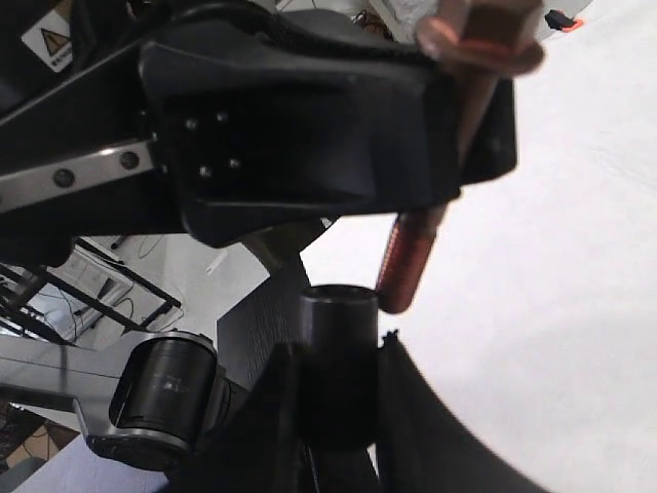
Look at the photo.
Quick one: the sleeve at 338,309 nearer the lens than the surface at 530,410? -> yes
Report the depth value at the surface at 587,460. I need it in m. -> 0.310 m
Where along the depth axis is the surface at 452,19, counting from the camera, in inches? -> 2.8 in
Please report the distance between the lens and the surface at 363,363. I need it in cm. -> 10.4 cm
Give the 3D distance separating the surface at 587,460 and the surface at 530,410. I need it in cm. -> 4.9 cm
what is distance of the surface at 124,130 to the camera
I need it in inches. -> 4.6 in
